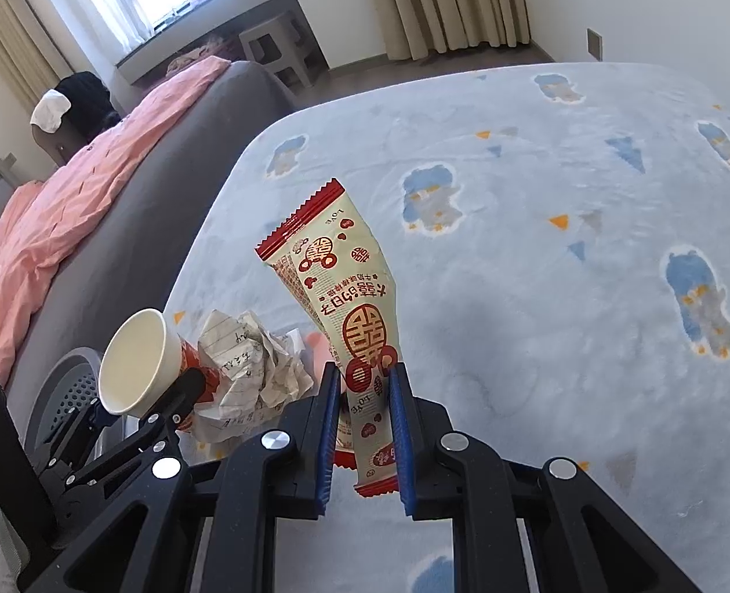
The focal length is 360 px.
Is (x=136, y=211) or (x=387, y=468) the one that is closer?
(x=387, y=468)

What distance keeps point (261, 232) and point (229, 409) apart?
19.9 centimetres

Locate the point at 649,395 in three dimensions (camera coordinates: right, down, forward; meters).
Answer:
(0.161, 0.058, 0.148)

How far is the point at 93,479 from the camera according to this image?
118 mm

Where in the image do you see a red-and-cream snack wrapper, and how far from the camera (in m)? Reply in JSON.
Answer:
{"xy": [341, 302], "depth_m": 0.134}

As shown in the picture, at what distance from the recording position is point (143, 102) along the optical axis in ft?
2.550

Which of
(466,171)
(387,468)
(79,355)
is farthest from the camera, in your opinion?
(79,355)

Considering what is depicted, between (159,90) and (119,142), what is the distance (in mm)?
289

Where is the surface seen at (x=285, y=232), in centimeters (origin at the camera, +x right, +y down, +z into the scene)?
(-3.4, -2.7, 14.8)

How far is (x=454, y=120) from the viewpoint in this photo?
0.341 meters

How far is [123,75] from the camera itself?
5.712 feet

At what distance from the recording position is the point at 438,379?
0.203m

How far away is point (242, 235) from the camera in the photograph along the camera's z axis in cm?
34.6

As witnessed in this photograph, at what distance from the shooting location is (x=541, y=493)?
0.062 metres

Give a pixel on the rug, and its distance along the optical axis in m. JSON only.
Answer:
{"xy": [567, 302], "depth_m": 0.198}

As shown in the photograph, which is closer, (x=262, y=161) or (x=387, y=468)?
(x=387, y=468)

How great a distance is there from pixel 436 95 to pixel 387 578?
470 millimetres

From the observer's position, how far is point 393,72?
4.836ft

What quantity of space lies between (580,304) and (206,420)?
0.239 m
